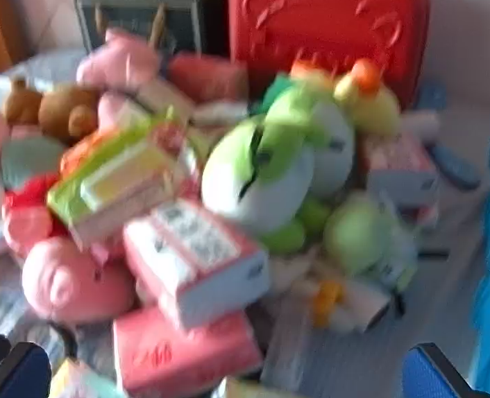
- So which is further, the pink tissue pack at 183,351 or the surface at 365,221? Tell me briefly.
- Looks like the surface at 365,221.
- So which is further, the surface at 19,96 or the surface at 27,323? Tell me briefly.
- Looks like the surface at 19,96.
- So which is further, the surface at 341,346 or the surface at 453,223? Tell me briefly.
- Looks like the surface at 453,223.
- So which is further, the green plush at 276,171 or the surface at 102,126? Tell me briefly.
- Looks like the surface at 102,126.
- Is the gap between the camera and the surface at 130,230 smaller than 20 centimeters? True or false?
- false
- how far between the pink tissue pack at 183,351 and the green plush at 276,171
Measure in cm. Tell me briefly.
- roughly 16.8 centimeters
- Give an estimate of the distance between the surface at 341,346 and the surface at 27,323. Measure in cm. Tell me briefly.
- Estimated: 34.7 centimeters.
